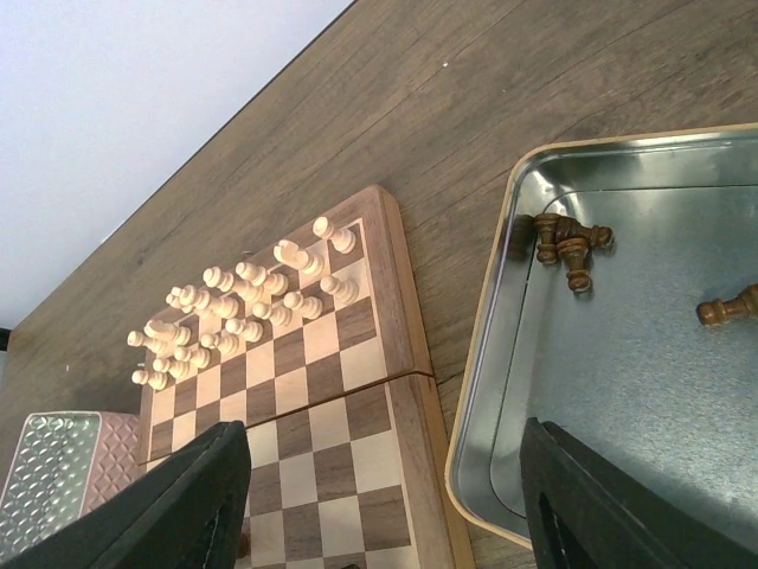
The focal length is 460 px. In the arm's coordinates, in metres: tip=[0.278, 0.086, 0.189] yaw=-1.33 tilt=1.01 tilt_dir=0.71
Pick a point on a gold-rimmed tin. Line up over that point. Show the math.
Gold-rimmed tin: at (474, 451)
Where the gripper would land: (590, 473)
Error right in the picture ~ -0.046 m
Error up in the picture ~ 0.010 m
Picture right, in the arm's axes = (cos(yaw), sin(yaw)) = (cos(-1.33), sin(-1.33)) = (0.238, -0.971)
Picture up, in the arm's axes = (-sin(yaw), cos(yaw)) = (0.971, 0.238)
Move = error right * picture right + error up * picture up = -0.046 * (0.238, -0.971) + 0.010 * (0.971, 0.238) = (-0.001, 0.047) m
Goal = tip + move = (0.278, 0.086) + (-0.001, 0.047) = (0.277, 0.133) m
Length of the move = sqrt((-0.001)**2 + 0.047**2) = 0.047 m
Lined up before moving (within 0.02 m)? 0.047 >= 0.02, so no
